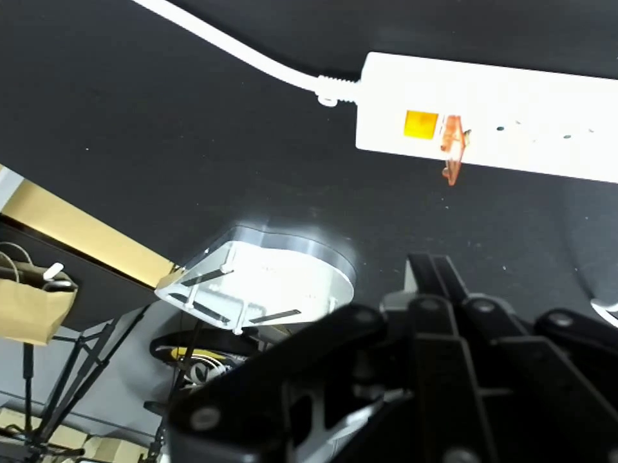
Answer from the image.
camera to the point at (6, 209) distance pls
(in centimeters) 114 centimeters
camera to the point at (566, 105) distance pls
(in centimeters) 28 centimeters
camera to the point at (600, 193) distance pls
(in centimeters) 35 centimeters
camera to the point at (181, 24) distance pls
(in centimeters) 31 centimeters
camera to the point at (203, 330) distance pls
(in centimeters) 188 centimeters
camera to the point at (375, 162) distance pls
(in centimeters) 38 centimeters
